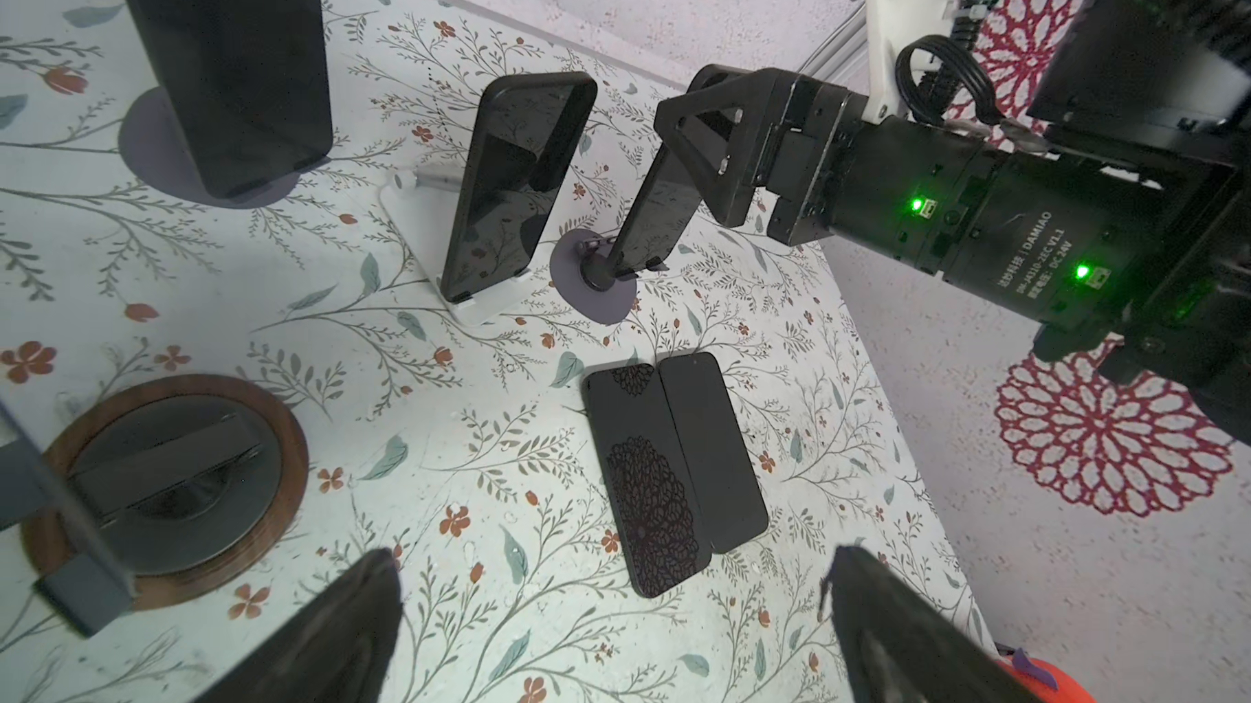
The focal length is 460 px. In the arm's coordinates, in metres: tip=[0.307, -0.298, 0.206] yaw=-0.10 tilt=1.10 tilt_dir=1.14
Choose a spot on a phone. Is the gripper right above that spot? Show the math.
Phone: at (654, 216)
Where the gripper would land: (407, 595)
Offset right in the picture ~ 0.092 m
Offset up in the picture ~ 0.206 m
Picture right, in the arm's axes = (cos(yaw), sin(yaw)) = (cos(-0.10), sin(-0.10)) = (0.995, -0.100)
Picture up, in the arm's axes = (-sin(yaw), cos(yaw)) = (0.100, 0.995)
Move = offset right * picture right + offset up * picture up = 0.092 * (0.995, -0.100) + 0.206 * (0.100, 0.995) = (0.112, 0.196) m
New position = tip + move = (0.307, -0.298) + (0.112, 0.196) = (0.419, -0.102) m
Length of the move = sqrt(0.112**2 + 0.196**2) = 0.226 m
Lined up (within 0.02 m)? 0.226 >= 0.02, so no
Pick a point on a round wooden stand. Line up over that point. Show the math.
Round wooden stand: at (165, 481)
Where the gripper would land: (407, 595)
Offset right in the picture ~ -0.104 m
Offset up in the picture ~ 0.035 m
Picture right, in the arm's axes = (cos(yaw), sin(yaw)) = (cos(-0.10), sin(-0.10)) = (0.995, -0.100)
Picture up, in the arm's axes = (-sin(yaw), cos(yaw)) = (0.100, 0.995)
Move = offset right * picture right + offset up * picture up = -0.104 * (0.995, -0.100) + 0.035 * (0.100, 0.995) = (-0.100, 0.045) m
New position = tip + move = (0.307, -0.298) + (-0.100, 0.045) = (0.207, -0.253) m
Length of the move = sqrt((-0.100)**2 + 0.045**2) = 0.110 m
Already lined up (within 0.02 m)? 0.110 >= 0.02, so no
